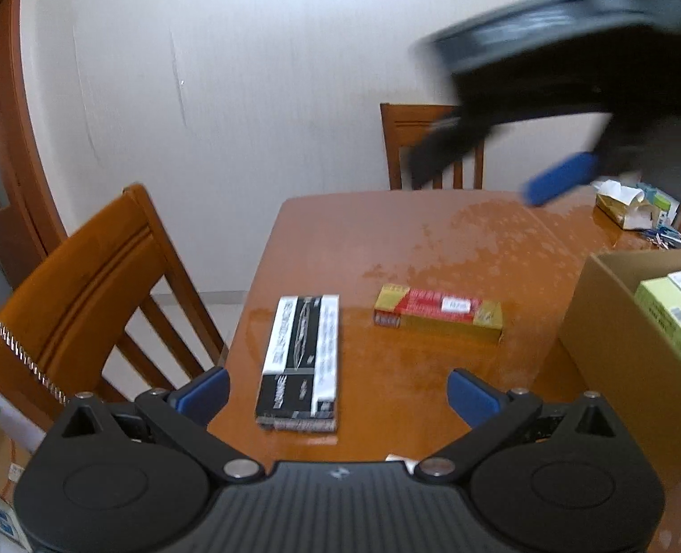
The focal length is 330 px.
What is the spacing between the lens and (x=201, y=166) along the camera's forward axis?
1173 mm

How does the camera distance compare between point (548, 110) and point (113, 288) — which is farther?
point (113, 288)

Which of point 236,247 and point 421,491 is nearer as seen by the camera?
point 421,491

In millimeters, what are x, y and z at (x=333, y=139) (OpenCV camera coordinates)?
(-25, -486, 1111)

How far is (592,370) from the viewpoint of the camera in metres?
0.234

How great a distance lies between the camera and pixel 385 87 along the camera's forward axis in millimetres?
997

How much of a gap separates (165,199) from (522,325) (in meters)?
1.382

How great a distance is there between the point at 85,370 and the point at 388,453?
356 mm

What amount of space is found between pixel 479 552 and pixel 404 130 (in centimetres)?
112.5

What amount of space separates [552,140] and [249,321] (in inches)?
50.77

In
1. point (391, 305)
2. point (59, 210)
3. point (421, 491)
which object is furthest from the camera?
point (59, 210)

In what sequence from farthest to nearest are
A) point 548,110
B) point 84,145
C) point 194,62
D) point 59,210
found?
1. point 59,210
2. point 84,145
3. point 194,62
4. point 548,110

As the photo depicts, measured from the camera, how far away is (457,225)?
1.706 ft

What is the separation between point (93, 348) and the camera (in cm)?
32.9

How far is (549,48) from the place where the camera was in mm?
64

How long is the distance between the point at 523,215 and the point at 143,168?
1.370 m

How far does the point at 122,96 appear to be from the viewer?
984 millimetres

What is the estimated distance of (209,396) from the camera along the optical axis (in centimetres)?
11.2

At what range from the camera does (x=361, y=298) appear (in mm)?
391

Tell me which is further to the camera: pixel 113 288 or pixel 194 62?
pixel 194 62

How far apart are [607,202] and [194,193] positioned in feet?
4.515

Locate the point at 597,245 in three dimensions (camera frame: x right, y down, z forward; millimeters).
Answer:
(444, -58, 447)

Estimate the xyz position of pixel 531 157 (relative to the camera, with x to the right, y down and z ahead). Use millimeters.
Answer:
(742, -473, 1084)
